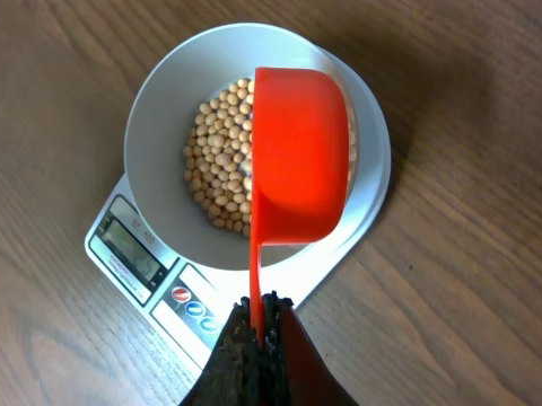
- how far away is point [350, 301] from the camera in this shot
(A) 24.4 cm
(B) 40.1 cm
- (A) 24.4 cm
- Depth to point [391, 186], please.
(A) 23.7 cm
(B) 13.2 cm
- (A) 23.7 cm
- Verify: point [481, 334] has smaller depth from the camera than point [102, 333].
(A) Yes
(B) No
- (A) Yes
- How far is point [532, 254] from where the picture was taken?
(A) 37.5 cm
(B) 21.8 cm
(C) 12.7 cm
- (B) 21.8 cm
